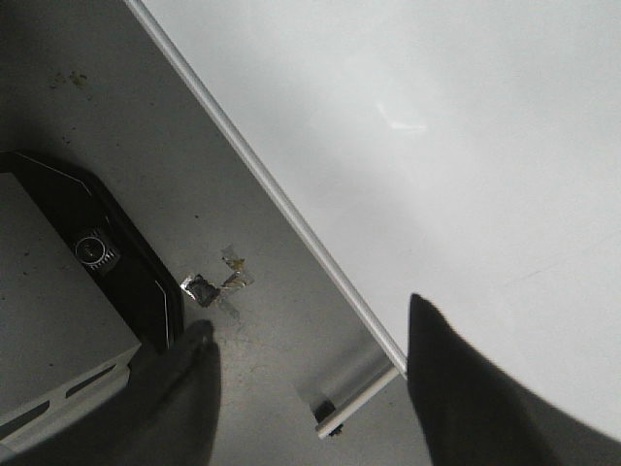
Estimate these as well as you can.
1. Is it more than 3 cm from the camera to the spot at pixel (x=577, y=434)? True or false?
true
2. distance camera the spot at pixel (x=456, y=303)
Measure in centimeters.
35.7 cm
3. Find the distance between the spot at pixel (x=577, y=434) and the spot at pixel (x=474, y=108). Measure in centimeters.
24.1 cm
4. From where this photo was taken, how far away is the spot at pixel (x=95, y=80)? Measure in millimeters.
1056 mm
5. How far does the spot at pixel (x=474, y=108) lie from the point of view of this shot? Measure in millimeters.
278 mm
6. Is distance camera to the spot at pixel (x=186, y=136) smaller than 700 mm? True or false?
false
